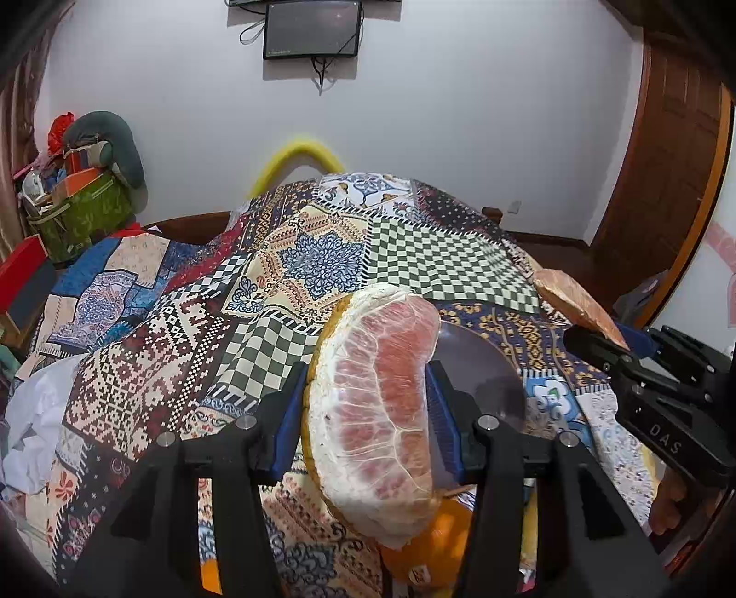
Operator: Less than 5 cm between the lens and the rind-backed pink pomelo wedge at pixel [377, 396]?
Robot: Nope.
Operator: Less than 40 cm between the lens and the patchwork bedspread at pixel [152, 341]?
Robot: Yep.
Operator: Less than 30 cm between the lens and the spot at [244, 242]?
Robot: Nope.
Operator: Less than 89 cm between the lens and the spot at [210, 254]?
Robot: Yep.
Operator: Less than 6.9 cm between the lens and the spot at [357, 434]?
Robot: Nope.
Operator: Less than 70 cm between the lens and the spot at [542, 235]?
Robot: Nope.
